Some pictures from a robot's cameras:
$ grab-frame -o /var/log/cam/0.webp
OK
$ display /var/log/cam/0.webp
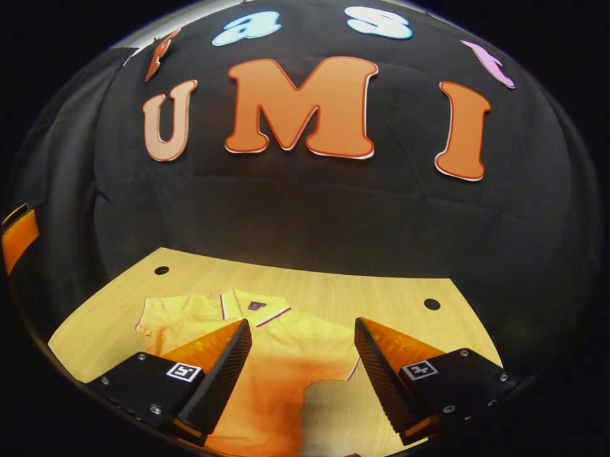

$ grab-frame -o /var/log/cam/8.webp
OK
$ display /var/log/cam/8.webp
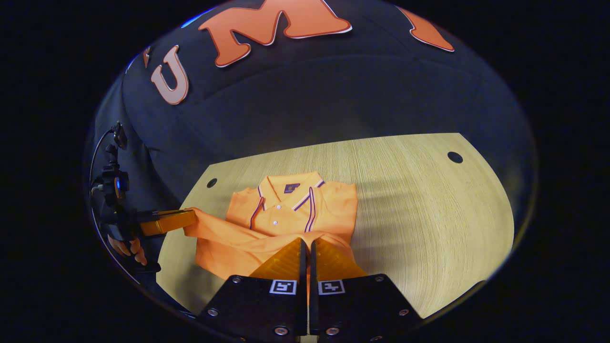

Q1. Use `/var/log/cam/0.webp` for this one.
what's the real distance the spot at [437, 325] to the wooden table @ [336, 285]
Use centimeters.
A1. The actual distance between the spot at [437, 325] and the wooden table @ [336, 285] is close to 30.0 centimeters.

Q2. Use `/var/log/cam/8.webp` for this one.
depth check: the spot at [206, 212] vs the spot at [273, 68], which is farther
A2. Looking at the spot at [206, 212] and the spot at [273, 68], the one further back is the spot at [206, 212].

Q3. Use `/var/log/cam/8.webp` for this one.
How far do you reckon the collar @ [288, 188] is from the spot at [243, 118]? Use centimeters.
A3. Straight-line distance, the collar @ [288, 188] to the spot at [243, 118]: 29.2 centimeters.

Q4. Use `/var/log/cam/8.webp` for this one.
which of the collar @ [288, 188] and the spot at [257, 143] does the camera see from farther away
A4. In terms of distance to the camera, between the collar @ [288, 188] and the spot at [257, 143] the larger belongs to the spot at [257, 143].

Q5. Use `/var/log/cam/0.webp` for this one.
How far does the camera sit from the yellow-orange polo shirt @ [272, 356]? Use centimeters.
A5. Looking through the camera, the yellow-orange polo shirt @ [272, 356] is about 29.0 centimeters away.

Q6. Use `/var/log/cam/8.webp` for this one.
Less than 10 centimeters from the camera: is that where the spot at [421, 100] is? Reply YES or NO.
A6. NO

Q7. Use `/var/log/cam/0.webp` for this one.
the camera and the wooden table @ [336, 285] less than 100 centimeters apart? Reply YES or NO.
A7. YES

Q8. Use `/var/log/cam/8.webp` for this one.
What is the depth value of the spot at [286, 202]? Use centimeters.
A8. The range from the camera to the spot at [286, 202] is 32.1 centimeters.

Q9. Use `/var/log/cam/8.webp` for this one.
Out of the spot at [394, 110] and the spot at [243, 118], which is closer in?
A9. Comparing how far the spot at [394, 110] and the spot at [243, 118] are from the camera, the nearer is the spot at [394, 110].

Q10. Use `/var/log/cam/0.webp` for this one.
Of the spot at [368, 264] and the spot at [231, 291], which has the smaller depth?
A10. From the camera's viewpoint, the closer of the spot at [368, 264] and the spot at [231, 291] is the spot at [231, 291].

